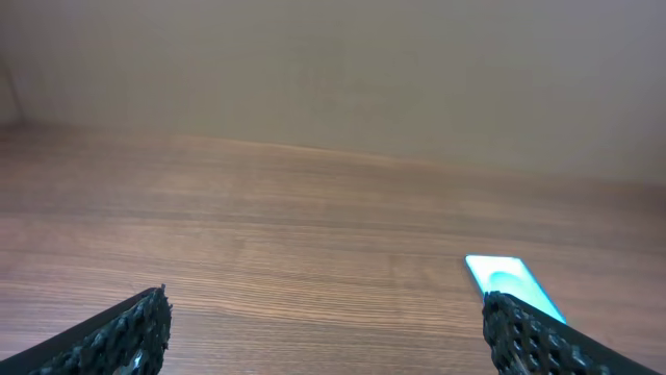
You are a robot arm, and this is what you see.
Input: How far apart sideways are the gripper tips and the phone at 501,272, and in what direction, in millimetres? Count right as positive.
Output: +184
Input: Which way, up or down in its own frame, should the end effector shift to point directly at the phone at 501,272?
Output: down
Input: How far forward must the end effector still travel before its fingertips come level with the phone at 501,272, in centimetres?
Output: 22.0
